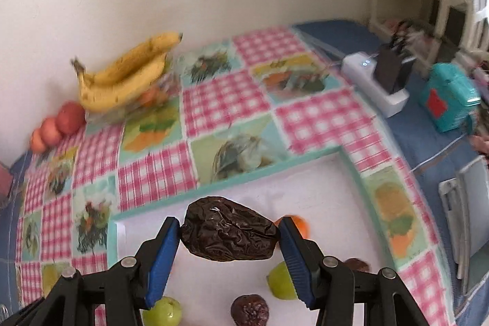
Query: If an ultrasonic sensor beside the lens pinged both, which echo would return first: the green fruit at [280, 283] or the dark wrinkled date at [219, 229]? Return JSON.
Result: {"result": "the dark wrinkled date"}
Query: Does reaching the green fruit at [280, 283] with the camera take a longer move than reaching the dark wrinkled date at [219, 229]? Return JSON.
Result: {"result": "yes"}
